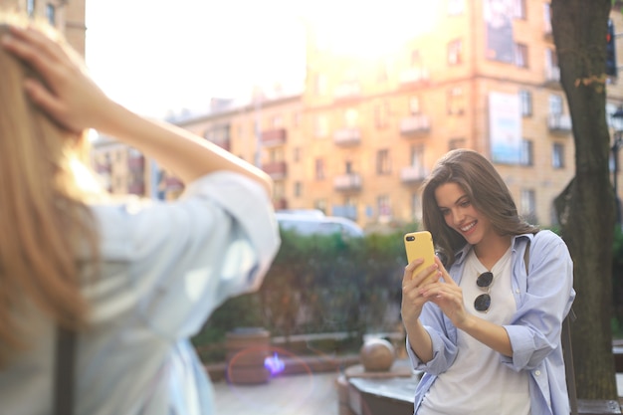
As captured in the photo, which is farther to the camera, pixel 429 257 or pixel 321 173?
pixel 321 173

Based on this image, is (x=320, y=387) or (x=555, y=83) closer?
(x=320, y=387)

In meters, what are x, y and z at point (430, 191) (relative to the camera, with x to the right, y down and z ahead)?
(0.46, -0.06, 2.99)

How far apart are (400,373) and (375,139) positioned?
130 feet

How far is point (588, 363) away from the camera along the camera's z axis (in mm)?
5262

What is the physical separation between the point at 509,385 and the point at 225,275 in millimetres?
1613

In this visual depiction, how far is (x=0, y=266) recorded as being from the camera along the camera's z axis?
1.11m

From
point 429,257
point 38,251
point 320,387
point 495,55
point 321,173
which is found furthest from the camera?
point 321,173

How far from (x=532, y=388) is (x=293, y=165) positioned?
53852 millimetres

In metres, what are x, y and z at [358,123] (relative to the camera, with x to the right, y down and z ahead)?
(2.95, -5.21, 48.19)

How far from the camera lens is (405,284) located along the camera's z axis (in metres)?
2.60

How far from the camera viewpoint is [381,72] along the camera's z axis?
4638cm

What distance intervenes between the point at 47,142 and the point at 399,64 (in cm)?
4508

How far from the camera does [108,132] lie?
142 centimetres

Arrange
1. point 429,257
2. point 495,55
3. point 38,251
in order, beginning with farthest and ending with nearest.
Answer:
point 495,55 → point 429,257 → point 38,251

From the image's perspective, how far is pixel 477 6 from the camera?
40500 mm

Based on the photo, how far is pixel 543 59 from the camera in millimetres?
42438

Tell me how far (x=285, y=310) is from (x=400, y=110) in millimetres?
34089

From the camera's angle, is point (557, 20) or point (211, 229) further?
point (557, 20)

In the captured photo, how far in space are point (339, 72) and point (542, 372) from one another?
47.8 meters

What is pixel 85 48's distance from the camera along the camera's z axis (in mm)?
7547

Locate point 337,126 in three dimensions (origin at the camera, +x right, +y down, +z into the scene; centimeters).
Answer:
(169, -516, 4953)

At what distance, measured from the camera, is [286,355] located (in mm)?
11539
